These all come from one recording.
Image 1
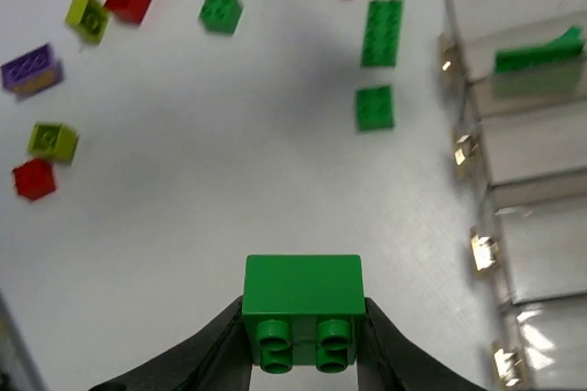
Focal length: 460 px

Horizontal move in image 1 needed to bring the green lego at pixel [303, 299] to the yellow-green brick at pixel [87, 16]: left.
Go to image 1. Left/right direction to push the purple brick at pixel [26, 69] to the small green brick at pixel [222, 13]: right.
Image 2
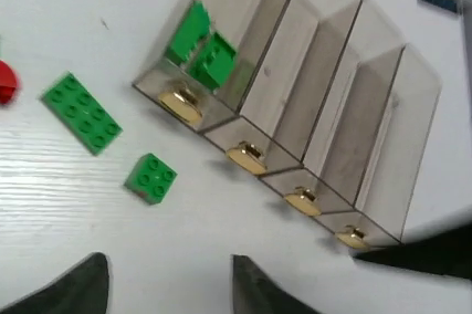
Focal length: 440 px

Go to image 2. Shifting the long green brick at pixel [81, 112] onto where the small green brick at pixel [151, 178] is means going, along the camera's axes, 5.6 centimetres right, 5.2 centimetres down and 1.7 centimetres forward.
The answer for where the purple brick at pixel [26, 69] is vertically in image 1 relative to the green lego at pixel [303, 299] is up.
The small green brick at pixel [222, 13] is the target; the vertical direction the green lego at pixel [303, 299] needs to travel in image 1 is up.
